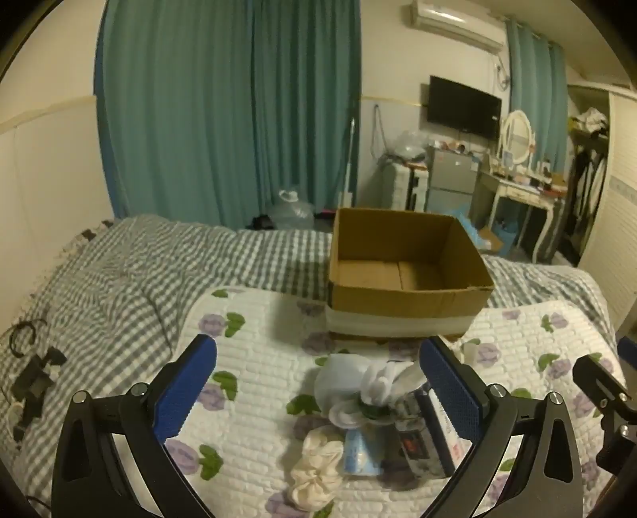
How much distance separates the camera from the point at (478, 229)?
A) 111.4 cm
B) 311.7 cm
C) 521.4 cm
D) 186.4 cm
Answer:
D) 186.4 cm
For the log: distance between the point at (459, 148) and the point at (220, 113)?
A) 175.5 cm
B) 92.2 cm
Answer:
A) 175.5 cm
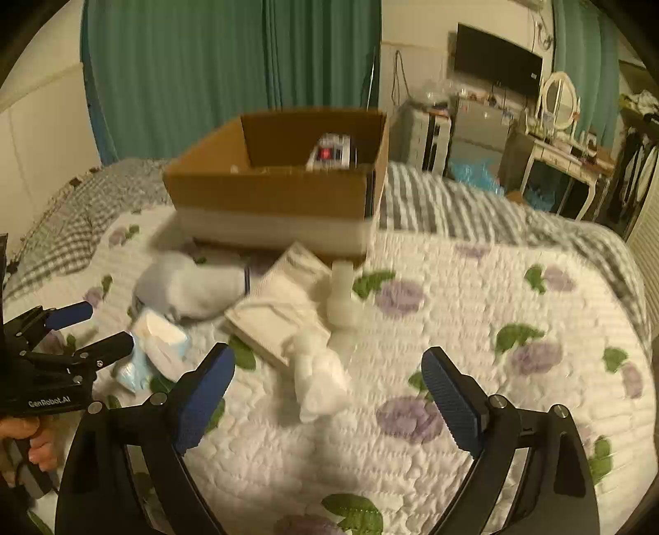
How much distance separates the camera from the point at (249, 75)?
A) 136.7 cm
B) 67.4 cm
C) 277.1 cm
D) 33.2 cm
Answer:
A) 136.7 cm
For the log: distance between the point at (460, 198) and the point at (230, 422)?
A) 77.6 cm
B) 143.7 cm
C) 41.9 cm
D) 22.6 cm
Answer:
C) 41.9 cm
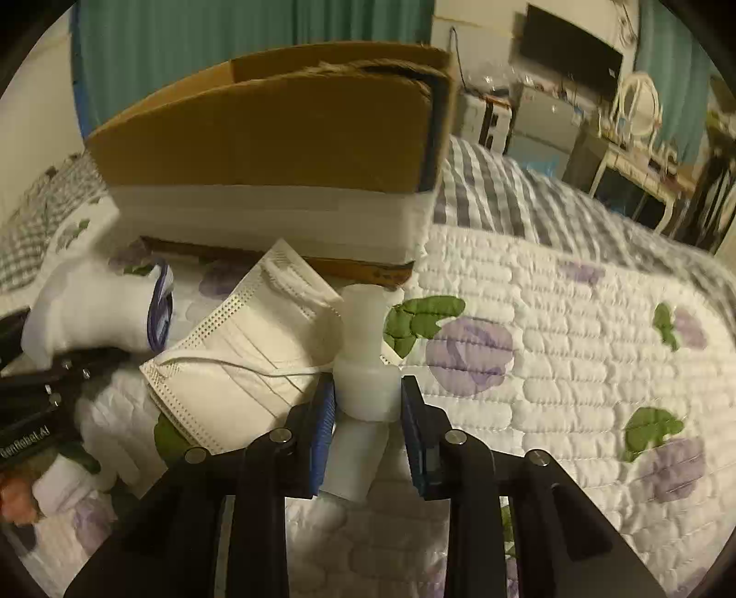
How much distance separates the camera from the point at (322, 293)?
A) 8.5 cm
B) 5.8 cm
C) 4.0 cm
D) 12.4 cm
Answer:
D) 12.4 cm
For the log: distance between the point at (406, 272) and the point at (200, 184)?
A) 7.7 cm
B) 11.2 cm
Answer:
B) 11.2 cm
